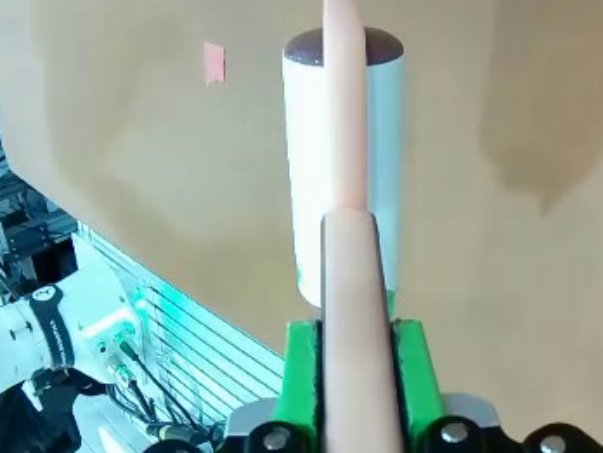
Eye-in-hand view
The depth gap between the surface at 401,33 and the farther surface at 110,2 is 227 mm.
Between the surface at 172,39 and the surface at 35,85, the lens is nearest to the surface at 172,39.
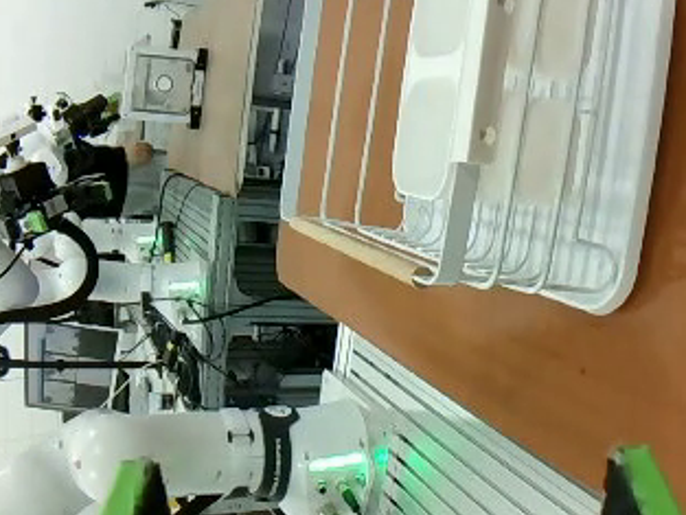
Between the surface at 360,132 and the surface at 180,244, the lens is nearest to the surface at 360,132.
